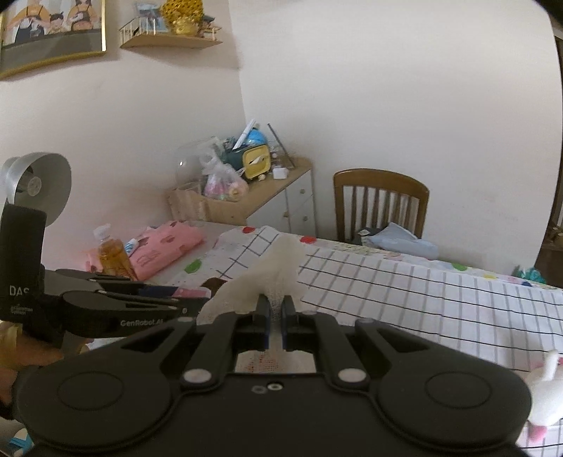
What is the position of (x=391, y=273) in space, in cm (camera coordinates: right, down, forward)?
(24.4, 7.1, 51.1)

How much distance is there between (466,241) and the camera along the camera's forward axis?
1.03 metres

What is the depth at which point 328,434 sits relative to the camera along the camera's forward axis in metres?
0.04

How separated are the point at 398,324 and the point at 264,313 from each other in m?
0.38

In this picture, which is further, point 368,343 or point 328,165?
point 328,165

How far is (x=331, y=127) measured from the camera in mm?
1111

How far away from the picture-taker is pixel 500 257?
954mm

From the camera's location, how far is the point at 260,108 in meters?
1.22

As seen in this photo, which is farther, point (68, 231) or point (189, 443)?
point (68, 231)

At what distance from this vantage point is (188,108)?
3.080 ft

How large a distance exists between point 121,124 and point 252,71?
0.75 meters

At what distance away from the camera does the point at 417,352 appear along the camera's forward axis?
0.203 ft

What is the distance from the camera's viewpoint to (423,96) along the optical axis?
84.0 cm

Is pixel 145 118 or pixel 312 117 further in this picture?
pixel 312 117

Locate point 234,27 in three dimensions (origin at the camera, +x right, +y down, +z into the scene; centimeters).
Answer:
(-21.5, -111.2, 102.3)

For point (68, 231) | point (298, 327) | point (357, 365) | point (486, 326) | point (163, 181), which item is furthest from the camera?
point (163, 181)

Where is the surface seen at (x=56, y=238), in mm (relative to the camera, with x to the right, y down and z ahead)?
(-645, -5, 573)

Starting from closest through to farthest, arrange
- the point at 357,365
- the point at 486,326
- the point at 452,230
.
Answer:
1. the point at 357,365
2. the point at 486,326
3. the point at 452,230

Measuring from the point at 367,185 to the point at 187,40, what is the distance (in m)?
0.97

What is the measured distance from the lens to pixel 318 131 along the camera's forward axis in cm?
114.9

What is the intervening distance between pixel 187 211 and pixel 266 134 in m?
0.65

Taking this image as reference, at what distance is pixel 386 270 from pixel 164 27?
1.02 metres

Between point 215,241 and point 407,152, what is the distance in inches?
34.80
